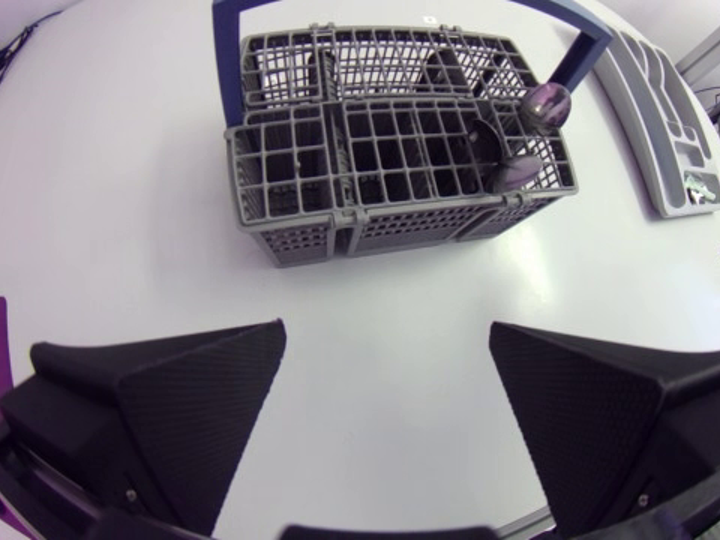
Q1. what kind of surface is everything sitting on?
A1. It's a smooth, shiny white surface, probably a tabletop.

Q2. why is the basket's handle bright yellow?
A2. The handle isn't yellow, it's dark blue.

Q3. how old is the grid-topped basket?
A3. Can't tell its age from the photo.

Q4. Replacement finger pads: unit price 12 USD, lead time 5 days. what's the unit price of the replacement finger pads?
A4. 12 USD

Q5. Guess how far the cutlery basket at pixel (389,150) is from the lens. Use inches.
A5. 7.5 inches

Q6. Where along the depth axis is the spot at pixel (339,314), counting from the camera (inches)?
A6. 11.0 inches

